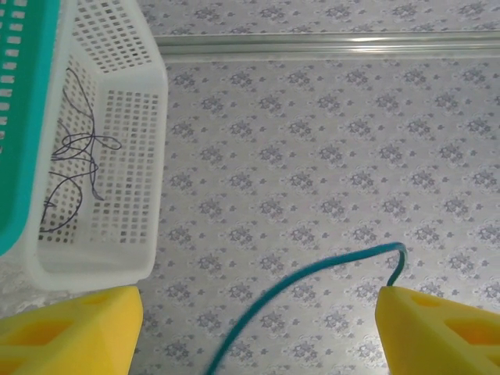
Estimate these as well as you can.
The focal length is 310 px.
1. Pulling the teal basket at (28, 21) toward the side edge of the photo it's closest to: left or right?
left
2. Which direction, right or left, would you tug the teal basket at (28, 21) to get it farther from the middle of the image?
left
